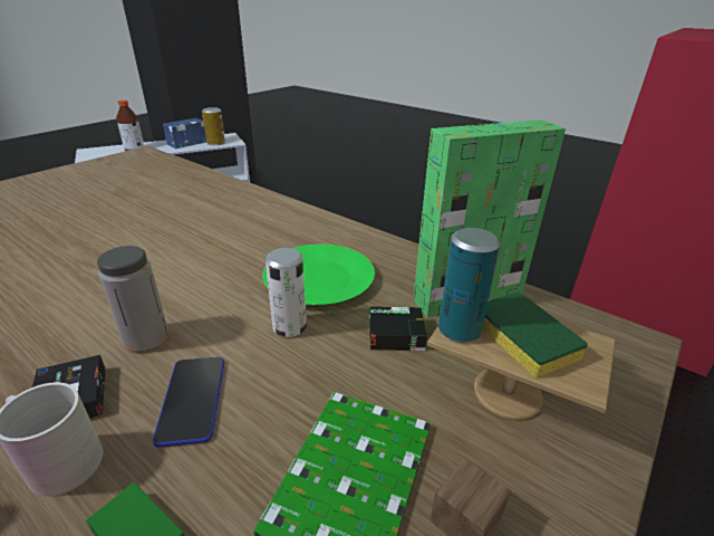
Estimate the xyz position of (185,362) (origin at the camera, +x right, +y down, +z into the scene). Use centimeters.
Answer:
(-24.2, 13.3, 62.9)

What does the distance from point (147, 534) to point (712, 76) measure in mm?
1677

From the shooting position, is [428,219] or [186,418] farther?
[428,219]

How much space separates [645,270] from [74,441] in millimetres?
1746

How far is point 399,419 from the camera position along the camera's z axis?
21.66 inches

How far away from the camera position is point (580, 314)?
0.75 metres

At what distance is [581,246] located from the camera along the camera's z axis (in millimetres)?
2430

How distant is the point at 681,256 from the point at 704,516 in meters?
0.79

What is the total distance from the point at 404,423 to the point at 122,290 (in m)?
0.41

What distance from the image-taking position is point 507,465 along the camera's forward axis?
510mm

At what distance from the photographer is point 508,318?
54.4 centimetres

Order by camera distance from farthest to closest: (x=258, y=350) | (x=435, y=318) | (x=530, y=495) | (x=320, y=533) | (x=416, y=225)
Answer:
(x=416, y=225) → (x=435, y=318) → (x=258, y=350) → (x=530, y=495) → (x=320, y=533)

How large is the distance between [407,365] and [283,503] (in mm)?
257

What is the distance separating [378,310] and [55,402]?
431mm

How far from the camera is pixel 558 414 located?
0.57m

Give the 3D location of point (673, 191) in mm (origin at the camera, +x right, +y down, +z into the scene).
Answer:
(1022, -247, 1438)

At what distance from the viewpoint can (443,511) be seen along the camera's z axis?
16.95 inches

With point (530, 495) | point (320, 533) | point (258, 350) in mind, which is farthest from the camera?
point (258, 350)

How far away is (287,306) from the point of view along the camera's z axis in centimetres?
65.3

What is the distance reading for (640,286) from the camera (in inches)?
63.75

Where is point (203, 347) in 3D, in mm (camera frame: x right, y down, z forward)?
(-230, 119, 666)
